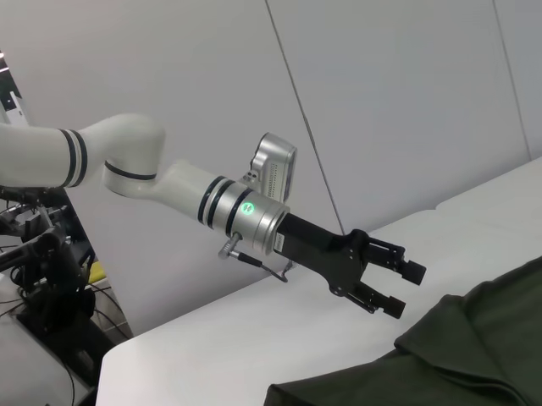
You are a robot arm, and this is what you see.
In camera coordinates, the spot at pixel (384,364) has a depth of 48 cm.
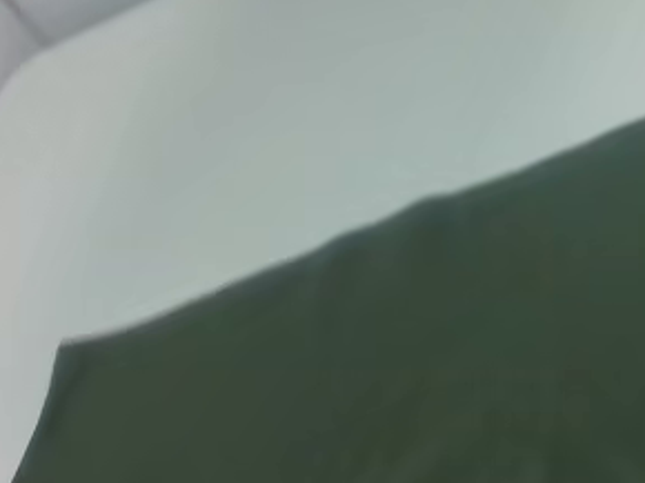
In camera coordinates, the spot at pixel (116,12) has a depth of 110 cm.
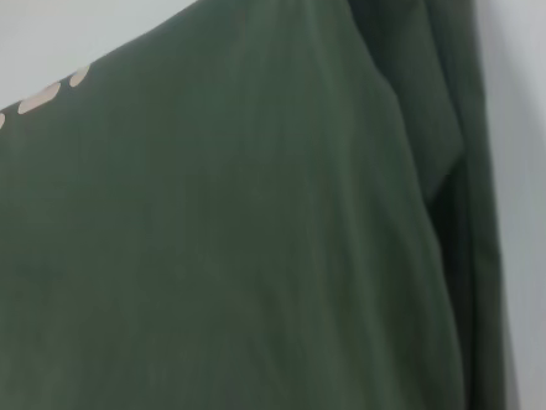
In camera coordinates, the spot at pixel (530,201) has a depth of 23 cm.
